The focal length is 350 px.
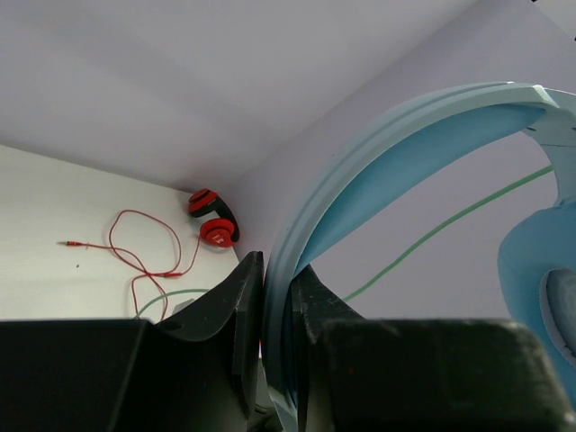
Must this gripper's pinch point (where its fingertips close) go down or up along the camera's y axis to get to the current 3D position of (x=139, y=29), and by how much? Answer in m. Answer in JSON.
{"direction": "up", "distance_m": 0.302}

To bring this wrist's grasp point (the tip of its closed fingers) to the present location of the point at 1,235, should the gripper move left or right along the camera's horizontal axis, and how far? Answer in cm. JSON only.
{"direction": "left", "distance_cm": 40.8}

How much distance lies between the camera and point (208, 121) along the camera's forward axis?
770mm

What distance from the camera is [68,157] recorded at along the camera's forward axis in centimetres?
67.4

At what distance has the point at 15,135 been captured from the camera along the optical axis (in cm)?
58.1

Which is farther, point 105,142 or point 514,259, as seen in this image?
point 105,142

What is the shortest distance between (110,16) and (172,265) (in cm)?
47.2

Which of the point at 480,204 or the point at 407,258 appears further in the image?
the point at 407,258

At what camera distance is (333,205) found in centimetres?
11.7

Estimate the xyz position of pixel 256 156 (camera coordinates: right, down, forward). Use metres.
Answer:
(-0.096, -0.181, 0.983)

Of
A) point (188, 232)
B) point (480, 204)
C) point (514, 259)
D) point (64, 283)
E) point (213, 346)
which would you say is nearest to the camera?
point (213, 346)

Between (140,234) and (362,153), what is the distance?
2.332 feet

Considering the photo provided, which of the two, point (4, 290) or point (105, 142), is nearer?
point (4, 290)

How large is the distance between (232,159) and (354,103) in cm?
35.1

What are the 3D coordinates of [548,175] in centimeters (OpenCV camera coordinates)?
(50.5, -8.8, 68.1)

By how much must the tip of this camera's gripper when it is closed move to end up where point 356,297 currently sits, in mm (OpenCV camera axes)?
(164, 166, 690)

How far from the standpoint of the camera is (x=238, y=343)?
0.077m

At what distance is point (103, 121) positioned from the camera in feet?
2.101

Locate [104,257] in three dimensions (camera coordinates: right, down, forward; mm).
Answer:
(-333, 66, 626)

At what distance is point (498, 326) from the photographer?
0.034 meters

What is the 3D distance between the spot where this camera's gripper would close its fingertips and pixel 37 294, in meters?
0.504

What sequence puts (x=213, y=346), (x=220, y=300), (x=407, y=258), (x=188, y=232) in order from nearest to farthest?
(x=213, y=346)
(x=220, y=300)
(x=407, y=258)
(x=188, y=232)

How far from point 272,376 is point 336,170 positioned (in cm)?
7.1

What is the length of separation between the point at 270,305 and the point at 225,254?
2.850ft

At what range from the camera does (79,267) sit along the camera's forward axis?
1.884 ft

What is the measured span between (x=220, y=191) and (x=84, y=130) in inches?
18.15

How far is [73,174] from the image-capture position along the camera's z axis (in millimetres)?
668
